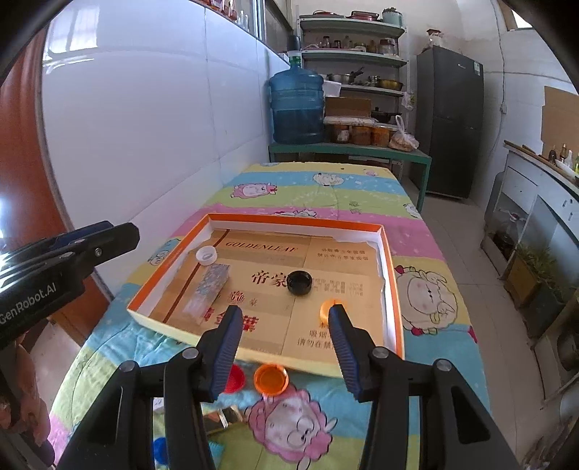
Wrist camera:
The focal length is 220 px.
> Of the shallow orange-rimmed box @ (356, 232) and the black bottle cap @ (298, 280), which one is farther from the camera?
The shallow orange-rimmed box sits farther back.
